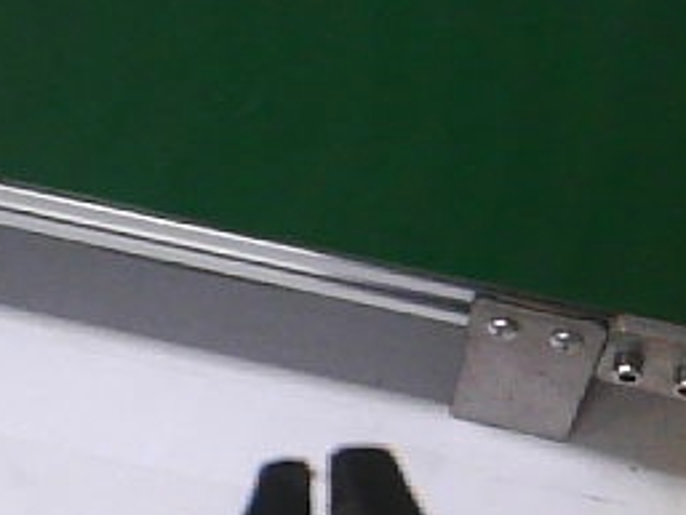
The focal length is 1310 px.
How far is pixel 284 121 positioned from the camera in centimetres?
34.4

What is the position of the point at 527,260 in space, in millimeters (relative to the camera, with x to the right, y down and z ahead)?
(45, 1, 324)

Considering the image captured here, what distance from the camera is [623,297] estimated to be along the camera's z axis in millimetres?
320

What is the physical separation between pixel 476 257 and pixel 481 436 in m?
0.074

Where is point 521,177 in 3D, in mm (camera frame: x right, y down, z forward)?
(46, -21, 337)

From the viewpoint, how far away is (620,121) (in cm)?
34.6

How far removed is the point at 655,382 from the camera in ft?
1.067

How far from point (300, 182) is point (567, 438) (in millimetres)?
110

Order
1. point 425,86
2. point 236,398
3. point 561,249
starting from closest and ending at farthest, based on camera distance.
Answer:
point 561,249
point 425,86
point 236,398

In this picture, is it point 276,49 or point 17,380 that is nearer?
point 276,49

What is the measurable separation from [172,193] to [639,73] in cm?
13.0

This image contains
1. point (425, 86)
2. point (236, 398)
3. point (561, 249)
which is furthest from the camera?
point (236, 398)

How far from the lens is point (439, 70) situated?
1.161 ft

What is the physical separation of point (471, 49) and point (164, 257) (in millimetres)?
101

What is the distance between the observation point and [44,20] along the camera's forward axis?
360mm

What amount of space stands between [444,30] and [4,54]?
12.0 cm

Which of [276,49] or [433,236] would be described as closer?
[433,236]

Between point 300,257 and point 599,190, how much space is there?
7.8cm

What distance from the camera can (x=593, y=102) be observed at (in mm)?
349

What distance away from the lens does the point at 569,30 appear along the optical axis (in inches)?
14.23

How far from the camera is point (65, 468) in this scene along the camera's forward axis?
0.370 metres

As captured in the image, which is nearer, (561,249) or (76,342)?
(561,249)

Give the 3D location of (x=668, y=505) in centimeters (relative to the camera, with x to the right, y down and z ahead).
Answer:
(8.9, 6.8, 36.7)
